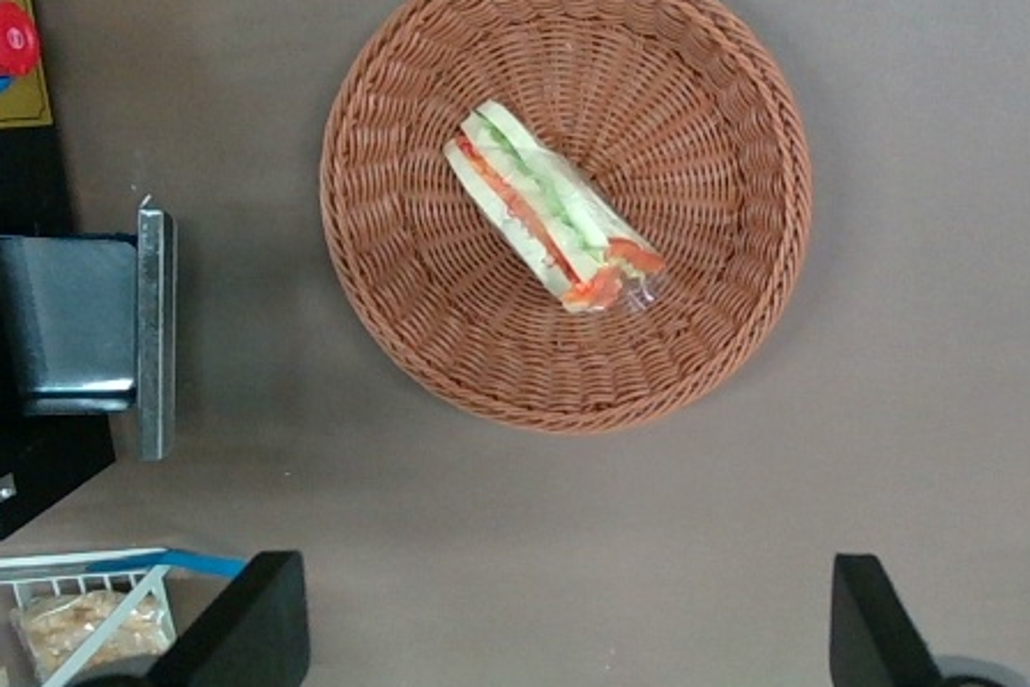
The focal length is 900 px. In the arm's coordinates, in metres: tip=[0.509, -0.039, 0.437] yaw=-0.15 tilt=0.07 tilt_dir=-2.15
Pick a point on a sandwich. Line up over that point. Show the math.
Sandwich: pixel (549, 206)
Spot straight below the gripper: (634, 231)
Offset right in the picture ≈ -0.044 m
Offset up in the picture ≈ 0.020 m
Picture right, in the arm's axes = (cos(yaw), sin(yaw)) = (cos(-0.15), sin(-0.15)) = (0.989, -0.149)
Picture up, in the arm's axes = (-sin(yaw), cos(yaw)) = (0.149, 0.989)
Move = offset right × picture right + offset up × picture up = -0.044 × (0.989, -0.149) + 0.020 × (0.149, 0.989) = (-0.041, 0.026) m
Goal = tip + move = (0.509, -0.039) + (-0.041, 0.026) = (0.468, -0.013) m
Distance to move = √((-0.041)² + 0.026²) = 0.049 m
Lined up to begin with (within 0.02 m)? 0.049 ≥ 0.02, so no
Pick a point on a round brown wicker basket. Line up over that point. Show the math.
Round brown wicker basket: pixel (406, 342)
Spot straight below the gripper: (634, 231)
Offset right in the picture ≈ -0.145 m
Offset up in the picture ≈ -0.072 m
Picture right, in the arm's axes = (cos(yaw), sin(yaw)) = (cos(-0.15), sin(-0.15)) = (0.989, -0.149)
Picture up, in the arm's axes = (-sin(yaw), cos(yaw)) = (0.149, 0.989)
Move = offset right × picture right + offset up × picture up = -0.145 × (0.989, -0.149) + (-0.072) × (0.149, 0.989) = (-0.154, -0.050) m
Goal = tip + move = (0.509, -0.039) + (-0.154, -0.050) = (0.355, -0.089) m
Distance to move = √((-0.154)² + (-0.050)²) = 0.162 m
Lined up to begin with (within 0.02 m)? 0.162 ≥ 0.02, so no
